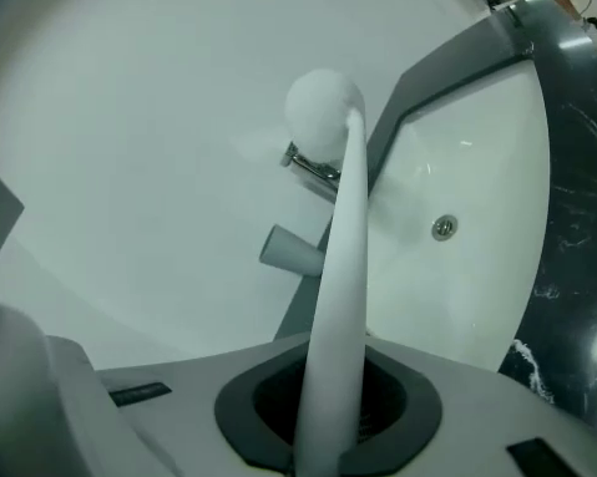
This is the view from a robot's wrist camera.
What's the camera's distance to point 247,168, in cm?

It's about 46.8 centimetres away.

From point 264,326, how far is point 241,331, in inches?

It comes to 2.6 inches.

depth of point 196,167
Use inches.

Close to 17.3 inches.

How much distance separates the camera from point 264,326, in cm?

Close to 51.7 centimetres.

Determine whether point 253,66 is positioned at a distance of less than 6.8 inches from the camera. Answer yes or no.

No.

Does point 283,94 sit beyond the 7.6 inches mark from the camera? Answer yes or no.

Yes.

